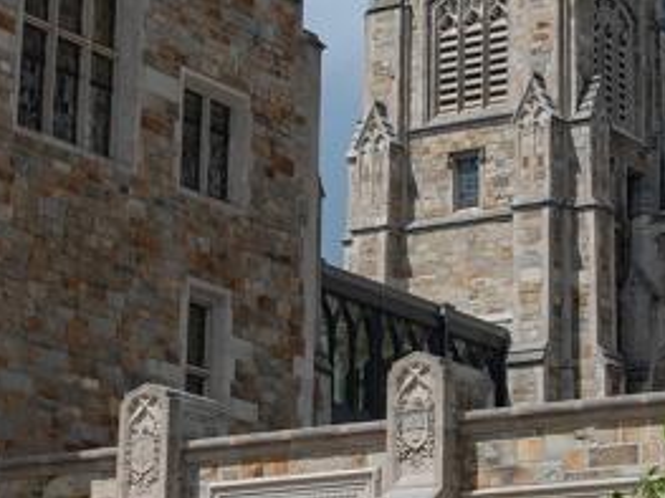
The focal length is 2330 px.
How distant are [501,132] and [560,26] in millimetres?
3039

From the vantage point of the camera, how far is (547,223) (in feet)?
173

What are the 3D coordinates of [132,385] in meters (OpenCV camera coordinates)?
(-2.36, 1.62, 27.91)

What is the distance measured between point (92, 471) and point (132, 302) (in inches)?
152

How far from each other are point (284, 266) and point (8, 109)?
5220mm

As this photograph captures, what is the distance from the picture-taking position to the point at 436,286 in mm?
54649

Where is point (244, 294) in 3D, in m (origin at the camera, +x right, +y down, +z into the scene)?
(-1.11, 0.57, 29.68)

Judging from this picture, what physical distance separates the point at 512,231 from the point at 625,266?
278 cm

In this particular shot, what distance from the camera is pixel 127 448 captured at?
23821 millimetres

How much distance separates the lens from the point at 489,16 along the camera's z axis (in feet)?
191

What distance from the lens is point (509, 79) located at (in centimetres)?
5691

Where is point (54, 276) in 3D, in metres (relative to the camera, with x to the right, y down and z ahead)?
(-3.18, 0.31, 26.95)

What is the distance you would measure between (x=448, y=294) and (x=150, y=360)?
26.7m

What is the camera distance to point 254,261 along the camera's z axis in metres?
29.9

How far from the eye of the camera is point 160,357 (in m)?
28.2

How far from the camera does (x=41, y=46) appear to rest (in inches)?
1082

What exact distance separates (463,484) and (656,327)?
3162 centimetres

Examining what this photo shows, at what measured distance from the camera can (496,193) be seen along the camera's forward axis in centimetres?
5517
